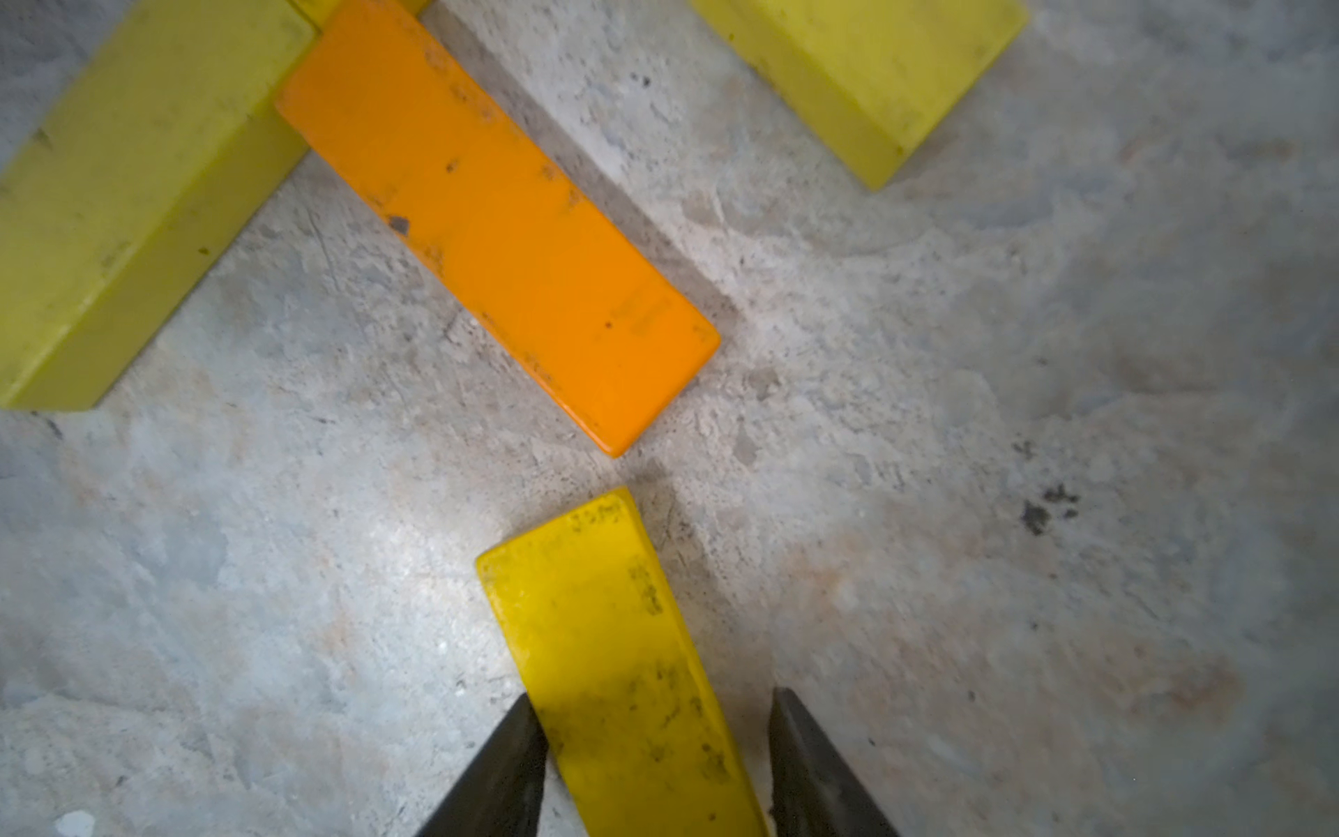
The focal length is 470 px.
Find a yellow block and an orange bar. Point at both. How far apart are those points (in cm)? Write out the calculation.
Yellow block: pixel (574, 582), depth ≈ 8.3 cm
Orange bar: pixel (607, 335), depth ≈ 8.4 cm
Offset across the image ≈ 4.1 cm
Depth offset = 8.4 - 8.3 = 0.1 cm
Straight-line distance = √(offset across the image² + depth offset²) = √(4.1² + 0.1²) = 4.1 cm
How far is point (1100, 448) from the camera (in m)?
0.096
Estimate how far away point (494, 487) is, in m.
0.101
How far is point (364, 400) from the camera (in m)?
0.102
